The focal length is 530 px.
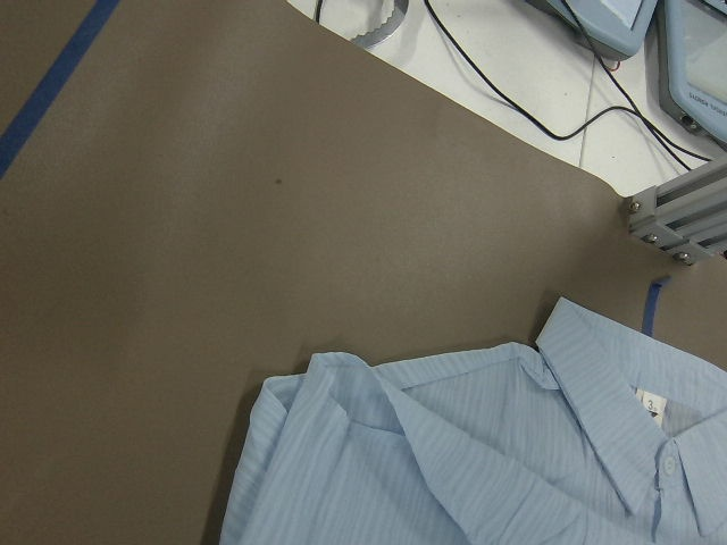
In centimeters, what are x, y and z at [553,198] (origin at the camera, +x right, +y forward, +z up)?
(13.5, 37.6, 5.5)

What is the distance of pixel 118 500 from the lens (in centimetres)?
22.4

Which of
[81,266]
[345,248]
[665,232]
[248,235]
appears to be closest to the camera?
[81,266]

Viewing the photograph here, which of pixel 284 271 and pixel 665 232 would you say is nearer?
pixel 284 271

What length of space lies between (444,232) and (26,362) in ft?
0.757

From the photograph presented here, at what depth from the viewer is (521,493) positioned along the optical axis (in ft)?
0.950

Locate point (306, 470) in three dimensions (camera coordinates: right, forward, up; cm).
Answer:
(-2.8, 25.6, -9.5)

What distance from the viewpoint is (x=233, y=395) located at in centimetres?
25.5

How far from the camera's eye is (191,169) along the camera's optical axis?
0.278m

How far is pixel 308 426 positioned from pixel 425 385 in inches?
2.85

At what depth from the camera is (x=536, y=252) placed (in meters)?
0.356

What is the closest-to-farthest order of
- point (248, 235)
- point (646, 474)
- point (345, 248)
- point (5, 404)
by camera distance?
point (5, 404), point (248, 235), point (345, 248), point (646, 474)

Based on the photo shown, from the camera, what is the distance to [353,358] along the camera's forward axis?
10.99 inches

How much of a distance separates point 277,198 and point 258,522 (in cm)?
16.5

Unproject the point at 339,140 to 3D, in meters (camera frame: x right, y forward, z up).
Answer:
(-0.015, 0.319, 0.082)

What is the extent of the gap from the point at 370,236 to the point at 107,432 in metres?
0.167

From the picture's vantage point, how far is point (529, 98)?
1.824ft

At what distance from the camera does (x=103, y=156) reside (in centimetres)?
26.2

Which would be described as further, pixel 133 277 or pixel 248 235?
pixel 248 235

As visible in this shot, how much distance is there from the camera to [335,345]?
28.3cm

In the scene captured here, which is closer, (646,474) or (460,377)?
(460,377)

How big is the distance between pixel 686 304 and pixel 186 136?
0.371 metres

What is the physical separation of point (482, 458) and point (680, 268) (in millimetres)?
242
